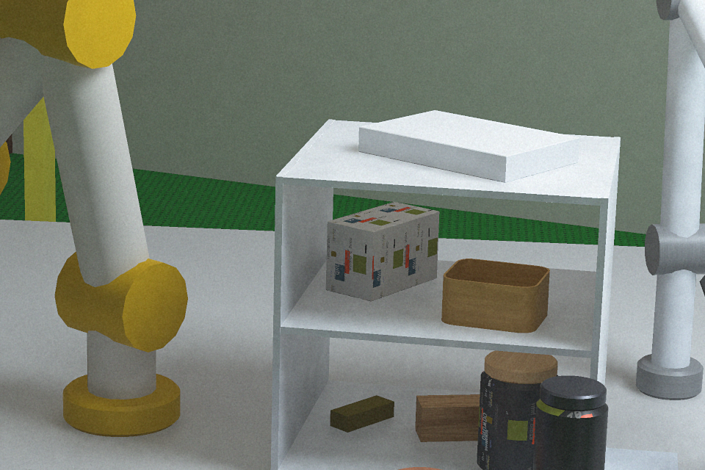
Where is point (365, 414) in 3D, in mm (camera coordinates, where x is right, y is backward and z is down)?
(14, -2160, 198)

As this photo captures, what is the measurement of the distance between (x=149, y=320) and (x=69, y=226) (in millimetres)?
891

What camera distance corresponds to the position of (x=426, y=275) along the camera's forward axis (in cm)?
215.9

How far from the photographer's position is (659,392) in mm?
2295

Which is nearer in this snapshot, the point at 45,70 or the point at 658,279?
the point at 45,70

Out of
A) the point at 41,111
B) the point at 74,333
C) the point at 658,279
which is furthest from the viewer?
the point at 41,111

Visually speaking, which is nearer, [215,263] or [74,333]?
[74,333]

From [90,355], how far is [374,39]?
3547 millimetres

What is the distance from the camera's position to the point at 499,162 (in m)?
1.954

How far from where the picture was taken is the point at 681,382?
2289 millimetres

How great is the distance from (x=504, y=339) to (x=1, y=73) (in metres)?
0.584

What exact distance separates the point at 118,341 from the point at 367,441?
0.290 meters

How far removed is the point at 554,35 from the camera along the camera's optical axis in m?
5.403

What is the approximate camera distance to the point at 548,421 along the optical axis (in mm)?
1863

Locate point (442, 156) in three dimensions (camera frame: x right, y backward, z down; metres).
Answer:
(0.092, -2.000, -0.080)

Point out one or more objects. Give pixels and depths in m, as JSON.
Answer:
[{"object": "tray", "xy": [495, 295], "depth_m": 1.992}]

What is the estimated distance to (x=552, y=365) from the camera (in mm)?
2008

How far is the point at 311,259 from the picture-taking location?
7.033ft
